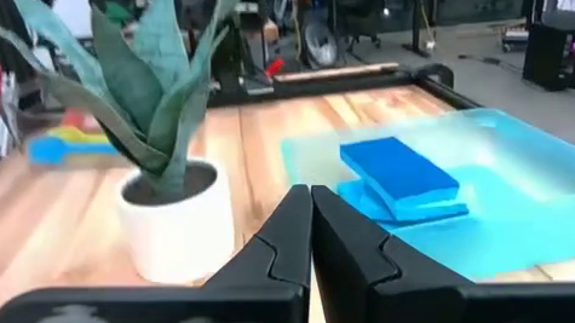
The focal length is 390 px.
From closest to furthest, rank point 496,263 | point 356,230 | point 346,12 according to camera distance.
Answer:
point 356,230 → point 496,263 → point 346,12

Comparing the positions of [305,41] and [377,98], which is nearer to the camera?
[377,98]

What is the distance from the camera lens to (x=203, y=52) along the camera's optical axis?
270 mm

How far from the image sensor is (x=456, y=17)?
194.77 inches

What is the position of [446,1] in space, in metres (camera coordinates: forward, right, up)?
(4.858, 1.994, 2.012)

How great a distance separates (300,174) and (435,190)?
162 millimetres

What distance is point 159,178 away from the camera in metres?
0.316

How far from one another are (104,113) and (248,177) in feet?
0.809

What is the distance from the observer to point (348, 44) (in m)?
4.954

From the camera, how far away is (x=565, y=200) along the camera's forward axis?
0.292 meters

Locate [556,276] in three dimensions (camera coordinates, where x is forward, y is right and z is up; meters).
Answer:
(0.312, 0.208, -0.089)

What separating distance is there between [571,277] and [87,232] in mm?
438

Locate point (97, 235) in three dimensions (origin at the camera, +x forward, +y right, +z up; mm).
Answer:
(403, -195, -75)

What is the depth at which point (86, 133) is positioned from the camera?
597 mm

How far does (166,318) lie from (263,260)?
1.21 inches

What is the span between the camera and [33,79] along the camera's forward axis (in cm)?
66.5

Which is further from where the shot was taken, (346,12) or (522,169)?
(346,12)

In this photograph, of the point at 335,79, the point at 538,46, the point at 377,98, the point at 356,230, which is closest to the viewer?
the point at 356,230

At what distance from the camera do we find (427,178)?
1.130 ft

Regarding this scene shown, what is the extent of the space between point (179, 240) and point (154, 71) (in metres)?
0.135

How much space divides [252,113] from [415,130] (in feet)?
1.117

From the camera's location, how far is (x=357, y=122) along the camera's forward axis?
0.628 m

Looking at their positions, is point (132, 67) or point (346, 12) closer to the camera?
point (132, 67)
